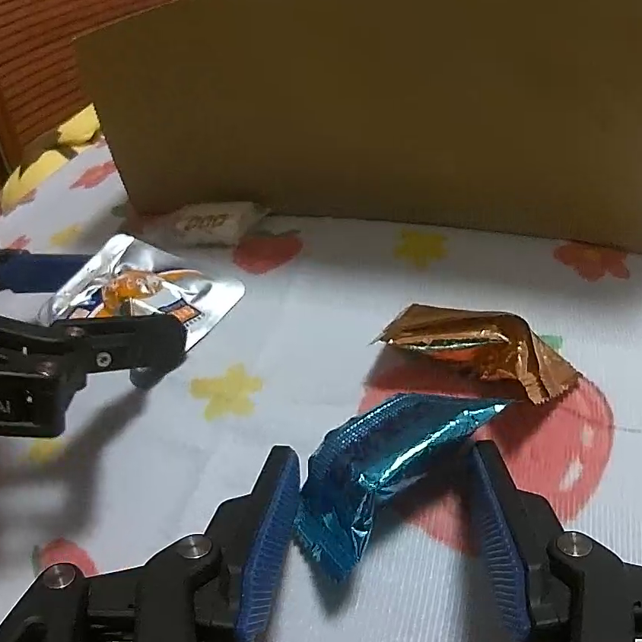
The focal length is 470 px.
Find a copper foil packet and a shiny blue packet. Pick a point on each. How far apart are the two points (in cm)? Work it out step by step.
Copper foil packet: pixel (470, 344), depth ≈ 13.7 cm
Shiny blue packet: pixel (386, 459), depth ≈ 10.8 cm
Difference across the image ≈ 3.7 cm
Depth difference = 13.7 − 10.8 = 2.9 cm
Total distance = √(difference across the image² + depth difference²) = √(3.7² + 2.9²) = 4.7 cm
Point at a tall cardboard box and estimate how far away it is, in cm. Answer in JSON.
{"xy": [409, 93], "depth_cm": 16.5}
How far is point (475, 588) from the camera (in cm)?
10.3
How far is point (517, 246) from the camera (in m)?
0.197
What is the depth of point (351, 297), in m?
0.183
